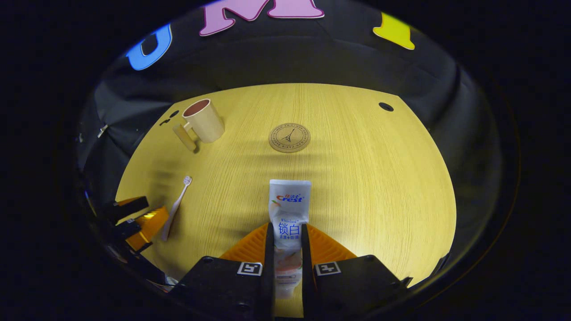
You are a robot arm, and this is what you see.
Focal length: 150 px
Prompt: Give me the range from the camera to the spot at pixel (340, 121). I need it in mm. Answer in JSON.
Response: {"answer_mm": 325}

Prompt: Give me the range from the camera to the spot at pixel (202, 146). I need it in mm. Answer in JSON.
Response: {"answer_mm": 319}

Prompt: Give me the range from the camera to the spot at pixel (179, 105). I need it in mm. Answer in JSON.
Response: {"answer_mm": 505}

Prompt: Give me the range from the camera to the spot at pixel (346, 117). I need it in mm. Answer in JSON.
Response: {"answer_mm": 333}

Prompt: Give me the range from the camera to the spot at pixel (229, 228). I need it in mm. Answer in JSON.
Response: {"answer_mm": 204}

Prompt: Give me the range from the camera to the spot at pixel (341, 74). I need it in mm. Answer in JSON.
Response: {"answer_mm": 385}

